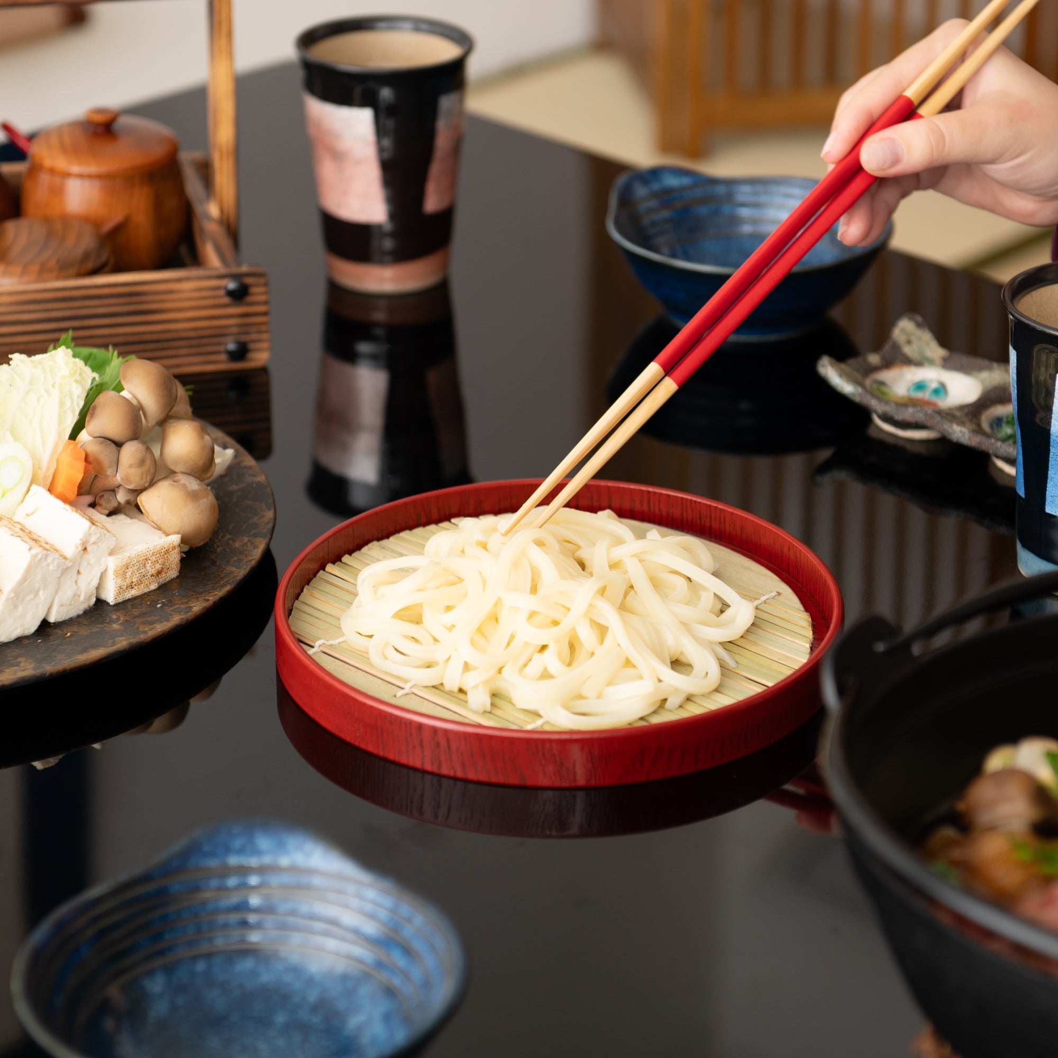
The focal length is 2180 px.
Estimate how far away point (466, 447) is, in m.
1.035
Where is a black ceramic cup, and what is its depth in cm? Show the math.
Location: (384, 145)
Edges: (382, 16), (388, 293)
Size in pixels = √((388 - 382)² + (293 - 16)²) = 277 px
Physical size ≈ 14.6 cm
Depth = focal length × physical size / size in pixels = 2180 × 14.6 / 277 = 114.9 cm
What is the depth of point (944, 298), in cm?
117.9
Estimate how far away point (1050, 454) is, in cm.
84.5
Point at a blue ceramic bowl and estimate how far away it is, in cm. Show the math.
Location: (720, 239)
Edges: (610, 207), (854, 285)
Size in pixels = √((854 - 610)² + (285 - 207)²) = 256 px
Physical size ≈ 13.8 cm
Depth = focal length × physical size / size in pixels = 2180 × 13.8 / 256 = 117.5 cm
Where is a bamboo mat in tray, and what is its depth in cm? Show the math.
Location: (747, 650)
Edges: (294, 634), (810, 642)
Size in pixels = √((810 - 294)² + (642 - 634)²) = 516 px
Physical size ≈ 19.9 cm
Depth = focal length × physical size / size in pixels = 2180 × 19.9 / 516 = 84.1 cm
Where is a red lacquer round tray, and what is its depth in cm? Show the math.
Location: (563, 747)
Edges: (279, 666), (833, 637)
Size in pixels = √((833 - 279)² + (666 - 637)²) = 555 px
Physical size ≈ 20.2 cm
Depth = focal length × physical size / size in pixels = 2180 × 20.2 / 555 = 79.3 cm
